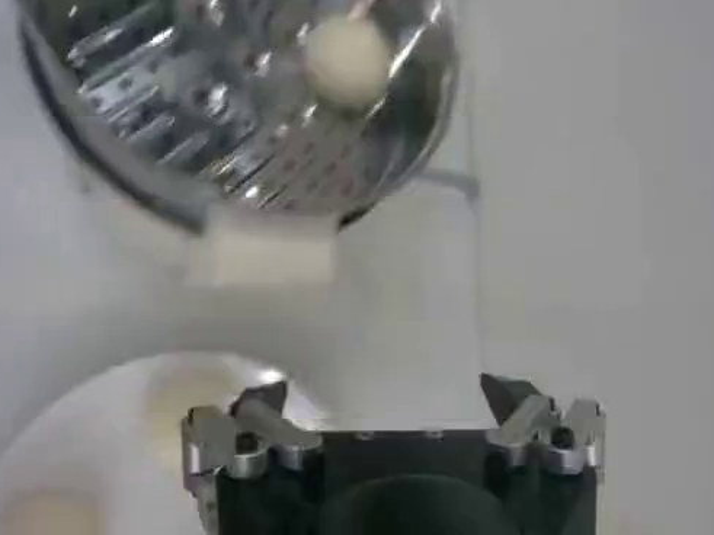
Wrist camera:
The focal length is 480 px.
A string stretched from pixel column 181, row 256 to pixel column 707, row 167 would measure 55 centimetres.
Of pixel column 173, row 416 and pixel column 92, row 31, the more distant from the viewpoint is pixel column 173, row 416.
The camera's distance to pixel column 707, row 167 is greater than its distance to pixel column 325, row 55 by 11 centimetres.
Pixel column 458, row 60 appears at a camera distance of 37 centimetres.
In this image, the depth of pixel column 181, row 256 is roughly 46 centimetres.
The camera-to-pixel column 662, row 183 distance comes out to 51 centimetres.
